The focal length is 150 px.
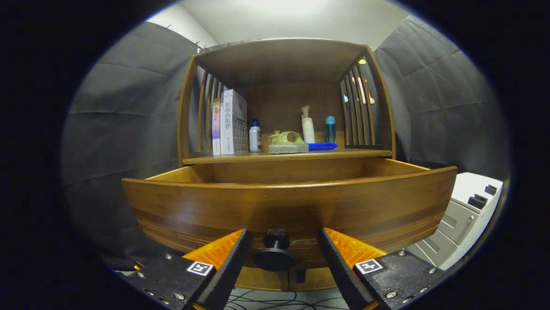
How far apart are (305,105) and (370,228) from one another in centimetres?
62.6

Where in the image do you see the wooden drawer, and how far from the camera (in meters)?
(287, 201), 0.140 meters

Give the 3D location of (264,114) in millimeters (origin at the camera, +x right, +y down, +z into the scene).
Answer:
(-46, -207, 669)

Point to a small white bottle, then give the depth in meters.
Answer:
[255, 136], 0.536 meters

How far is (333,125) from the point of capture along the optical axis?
546 millimetres

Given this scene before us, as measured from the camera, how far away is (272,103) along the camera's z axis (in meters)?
0.664

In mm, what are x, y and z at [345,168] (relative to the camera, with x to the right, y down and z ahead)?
(209, 45, 420)

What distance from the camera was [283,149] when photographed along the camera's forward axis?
341mm

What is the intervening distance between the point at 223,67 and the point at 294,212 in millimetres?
575

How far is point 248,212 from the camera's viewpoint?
145 mm

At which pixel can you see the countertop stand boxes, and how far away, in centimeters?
(231, 123), 46.4 centimeters

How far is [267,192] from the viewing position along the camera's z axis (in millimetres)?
141

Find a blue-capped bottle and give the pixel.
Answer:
[331,128]

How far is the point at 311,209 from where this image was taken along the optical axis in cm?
13.9

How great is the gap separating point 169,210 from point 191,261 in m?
0.128

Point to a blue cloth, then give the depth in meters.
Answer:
(322, 146), 0.493 meters

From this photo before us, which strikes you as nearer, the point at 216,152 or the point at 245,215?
the point at 245,215

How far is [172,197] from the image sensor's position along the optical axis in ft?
0.502

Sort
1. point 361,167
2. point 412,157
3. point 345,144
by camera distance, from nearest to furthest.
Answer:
point 361,167, point 345,144, point 412,157

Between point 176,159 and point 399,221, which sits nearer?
point 399,221

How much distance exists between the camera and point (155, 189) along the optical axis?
0.510 feet

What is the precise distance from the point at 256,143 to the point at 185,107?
282 millimetres

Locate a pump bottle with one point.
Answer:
(308, 125)
